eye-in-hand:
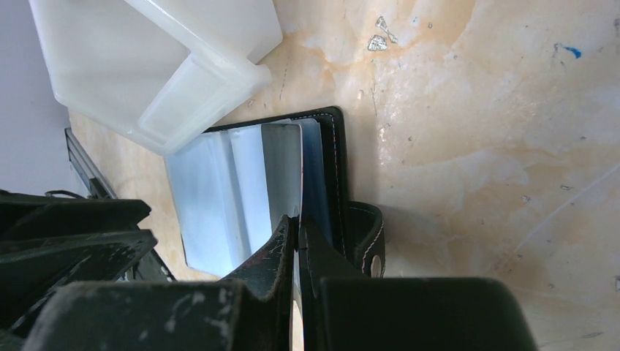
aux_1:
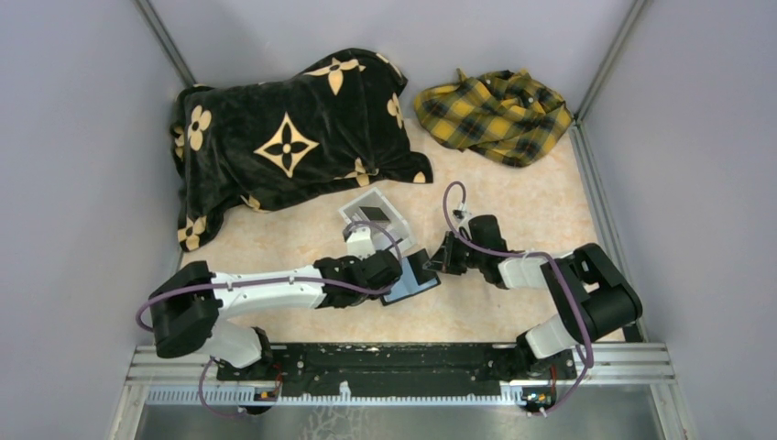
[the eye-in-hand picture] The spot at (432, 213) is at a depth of 11.4 cm.
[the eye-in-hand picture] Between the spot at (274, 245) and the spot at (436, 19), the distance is 9.0 cm.
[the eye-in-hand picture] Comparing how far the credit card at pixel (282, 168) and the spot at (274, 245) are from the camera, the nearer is the spot at (274, 245).
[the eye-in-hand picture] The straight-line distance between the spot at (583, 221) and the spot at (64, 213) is 26.9 cm.
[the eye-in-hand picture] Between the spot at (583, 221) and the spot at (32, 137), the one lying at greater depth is the spot at (32, 137).
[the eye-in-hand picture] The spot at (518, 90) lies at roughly 8.9 cm from the camera.
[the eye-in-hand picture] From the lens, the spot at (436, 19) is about 10.0 cm away.
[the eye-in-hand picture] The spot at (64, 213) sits 20.9 cm from the camera.
